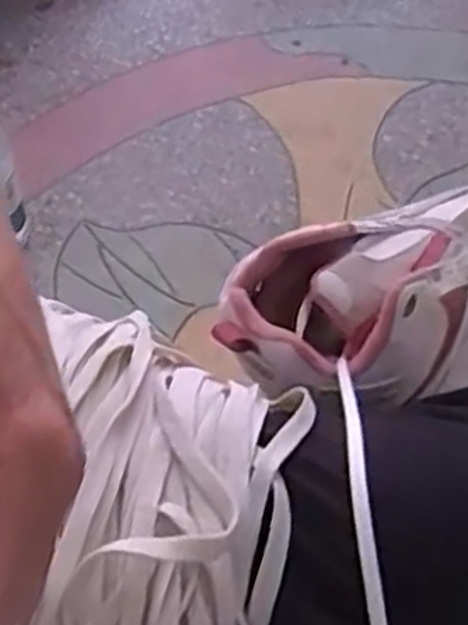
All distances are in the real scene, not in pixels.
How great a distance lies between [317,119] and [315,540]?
2.559 ft

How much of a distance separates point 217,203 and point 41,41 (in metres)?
0.388

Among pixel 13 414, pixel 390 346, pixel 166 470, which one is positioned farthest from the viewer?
pixel 390 346

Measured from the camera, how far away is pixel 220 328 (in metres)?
0.462

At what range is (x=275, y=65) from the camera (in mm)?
1093

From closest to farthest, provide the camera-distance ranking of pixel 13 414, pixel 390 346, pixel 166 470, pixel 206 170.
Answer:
pixel 13 414, pixel 166 470, pixel 390 346, pixel 206 170

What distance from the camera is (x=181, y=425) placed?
34.1cm

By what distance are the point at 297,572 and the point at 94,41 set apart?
0.910 metres

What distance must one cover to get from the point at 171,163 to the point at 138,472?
2.254 ft

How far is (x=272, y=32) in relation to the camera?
43.08 inches

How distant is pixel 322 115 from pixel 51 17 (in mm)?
434

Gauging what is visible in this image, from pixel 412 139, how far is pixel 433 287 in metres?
0.575

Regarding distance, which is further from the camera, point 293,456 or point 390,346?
point 390,346

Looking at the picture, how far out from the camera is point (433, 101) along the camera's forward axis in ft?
3.391

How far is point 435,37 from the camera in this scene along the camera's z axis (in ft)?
3.628

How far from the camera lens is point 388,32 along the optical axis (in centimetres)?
110.7

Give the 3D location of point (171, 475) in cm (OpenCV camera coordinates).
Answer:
(-2.6, 6.2, 33.4)

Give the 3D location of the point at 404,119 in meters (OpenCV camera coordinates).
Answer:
(0.216, -0.245, 1.014)

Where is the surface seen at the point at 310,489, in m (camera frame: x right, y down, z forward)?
(0.028, 0.066, 0.333)

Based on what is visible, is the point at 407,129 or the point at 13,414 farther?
the point at 407,129

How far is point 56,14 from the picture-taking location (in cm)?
111.2

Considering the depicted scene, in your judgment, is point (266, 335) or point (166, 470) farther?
point (266, 335)

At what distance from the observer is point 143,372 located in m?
0.366
